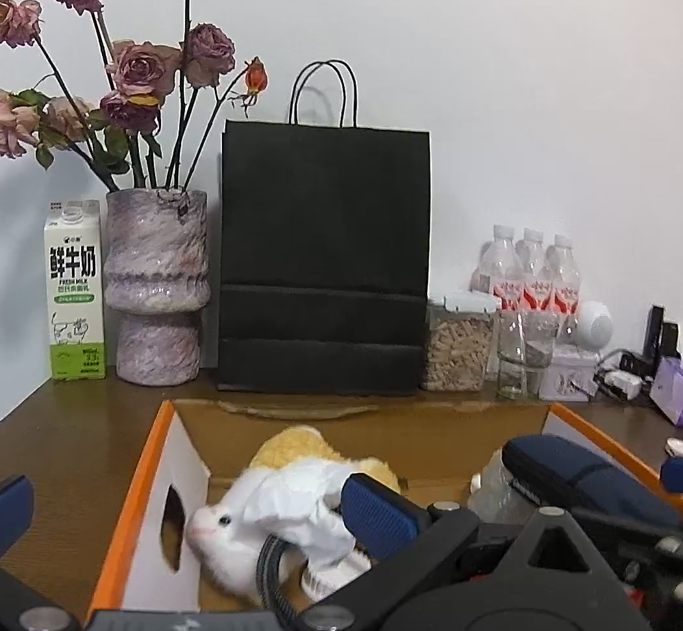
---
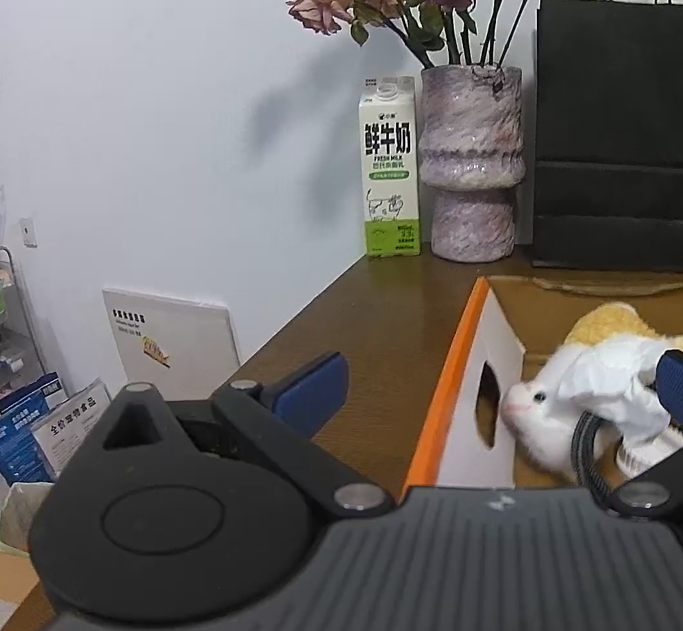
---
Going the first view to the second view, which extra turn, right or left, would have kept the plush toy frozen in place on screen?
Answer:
right
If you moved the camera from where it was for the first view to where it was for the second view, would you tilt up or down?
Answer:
down
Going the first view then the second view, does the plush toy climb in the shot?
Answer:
yes
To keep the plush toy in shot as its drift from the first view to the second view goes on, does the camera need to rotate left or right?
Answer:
right
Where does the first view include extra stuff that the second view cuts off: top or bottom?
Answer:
top
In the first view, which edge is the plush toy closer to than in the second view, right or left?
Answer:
left
